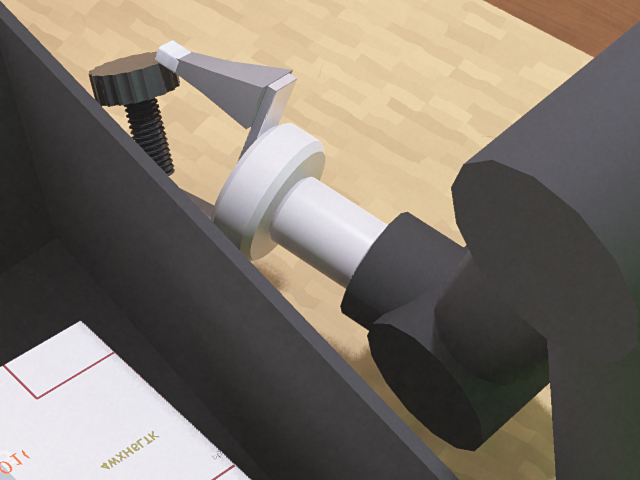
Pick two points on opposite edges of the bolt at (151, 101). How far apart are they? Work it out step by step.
Real size: about 3.9 cm
Edges: (129, 123), (178, 77)
Apparent size = sqrt((178 - 129)^2 + (123 - 77)^2) = 67 px
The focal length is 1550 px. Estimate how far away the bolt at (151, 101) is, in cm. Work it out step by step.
Depth = focal length * real size / apparent size = 1550 * 3.9 / 67 = 90.2 cm
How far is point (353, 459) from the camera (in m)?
0.714
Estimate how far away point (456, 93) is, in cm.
101.6
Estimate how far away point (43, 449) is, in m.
0.720
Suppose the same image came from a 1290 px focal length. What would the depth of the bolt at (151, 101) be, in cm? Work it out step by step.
Depth = focal length * real size / apparent size = 1290 * 3.9 / 67 = 75.1 cm
